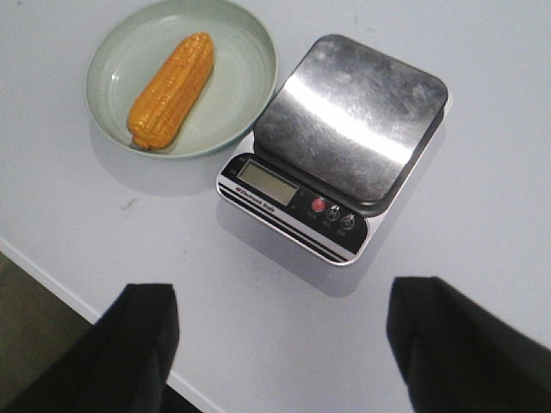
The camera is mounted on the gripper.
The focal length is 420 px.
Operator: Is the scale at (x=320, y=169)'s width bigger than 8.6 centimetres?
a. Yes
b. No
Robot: a. Yes
